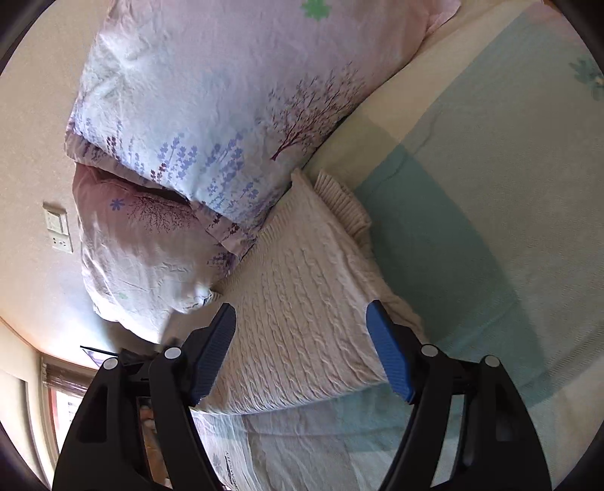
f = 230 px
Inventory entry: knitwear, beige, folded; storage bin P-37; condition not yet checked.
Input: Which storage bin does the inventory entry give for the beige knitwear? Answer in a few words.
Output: Bin P-37
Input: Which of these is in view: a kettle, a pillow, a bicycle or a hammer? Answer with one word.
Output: Pillow
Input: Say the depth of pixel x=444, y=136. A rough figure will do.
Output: Approximately 13 cm.
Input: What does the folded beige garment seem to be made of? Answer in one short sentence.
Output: It seems to be made of cable-knit fabric.
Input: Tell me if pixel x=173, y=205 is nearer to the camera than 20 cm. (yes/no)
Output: No.
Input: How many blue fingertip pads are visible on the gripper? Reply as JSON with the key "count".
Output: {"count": 2}
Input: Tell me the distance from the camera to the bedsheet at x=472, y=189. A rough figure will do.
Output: Approximately 11 cm.
